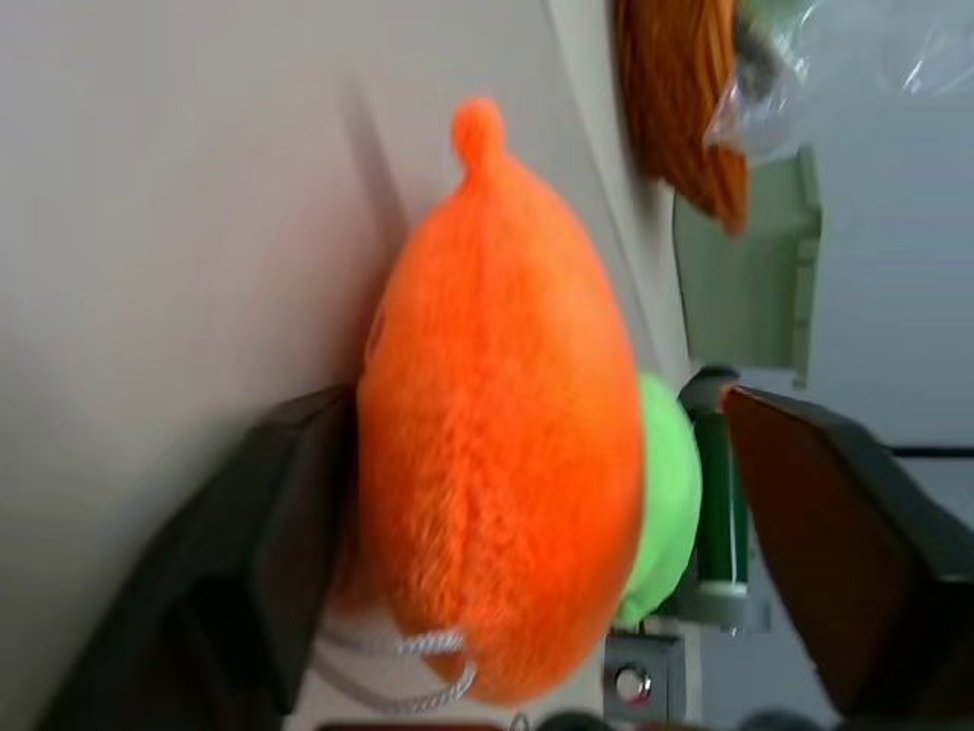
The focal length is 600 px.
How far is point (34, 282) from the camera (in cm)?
6.0
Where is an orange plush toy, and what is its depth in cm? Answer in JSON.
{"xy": [502, 433], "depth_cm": 7.8}
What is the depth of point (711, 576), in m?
0.269
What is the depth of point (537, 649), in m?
0.080
